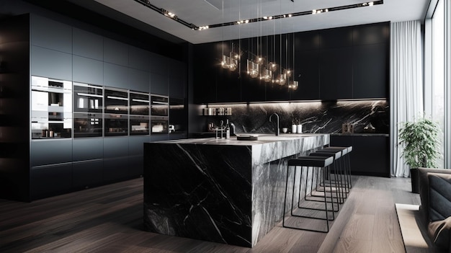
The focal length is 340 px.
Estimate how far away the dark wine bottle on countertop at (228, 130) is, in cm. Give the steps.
Opposite edges: (227, 119), (227, 139)
Actual span ≈ 25.5 cm
Span in the image = 139 - 119 = 20 px
Depth = focal length × actual span / span in the image = 340 × 25.5 / 20 = 433.5 cm
